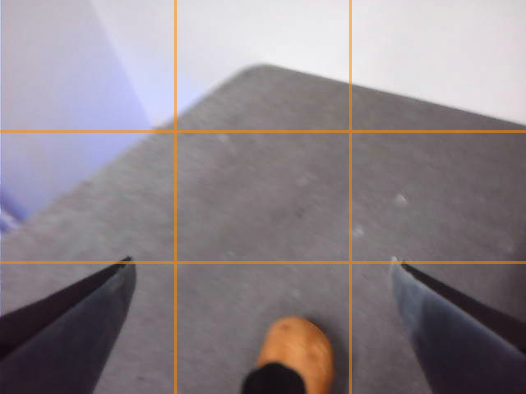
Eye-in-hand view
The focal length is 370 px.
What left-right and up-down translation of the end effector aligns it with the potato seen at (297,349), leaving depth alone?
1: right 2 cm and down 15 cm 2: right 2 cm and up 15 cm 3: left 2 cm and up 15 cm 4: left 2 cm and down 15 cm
1

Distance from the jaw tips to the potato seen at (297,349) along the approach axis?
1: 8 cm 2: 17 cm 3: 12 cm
3

